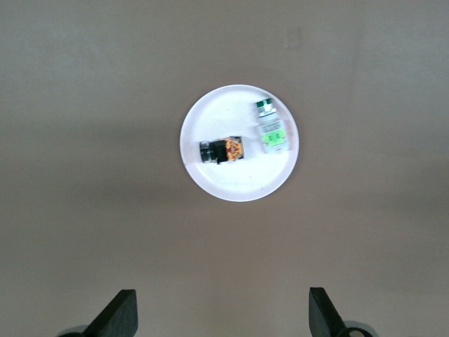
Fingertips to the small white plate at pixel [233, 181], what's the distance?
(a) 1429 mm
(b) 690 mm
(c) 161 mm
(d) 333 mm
(d)
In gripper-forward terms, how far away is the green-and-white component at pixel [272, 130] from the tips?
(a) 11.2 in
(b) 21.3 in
(a)
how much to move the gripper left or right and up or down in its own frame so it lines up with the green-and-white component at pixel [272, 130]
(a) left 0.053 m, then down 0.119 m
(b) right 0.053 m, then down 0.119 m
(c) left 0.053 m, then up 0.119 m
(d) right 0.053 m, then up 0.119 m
(d)
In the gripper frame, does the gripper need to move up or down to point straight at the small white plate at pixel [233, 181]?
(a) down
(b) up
(b)
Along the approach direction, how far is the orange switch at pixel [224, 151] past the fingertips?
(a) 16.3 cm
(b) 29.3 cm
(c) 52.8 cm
(b)
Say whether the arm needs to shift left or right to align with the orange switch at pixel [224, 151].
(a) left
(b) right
(a)
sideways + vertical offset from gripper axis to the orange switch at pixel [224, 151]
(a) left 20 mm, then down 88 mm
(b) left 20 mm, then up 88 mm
(b)
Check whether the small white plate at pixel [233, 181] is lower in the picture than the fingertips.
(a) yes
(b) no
(b)
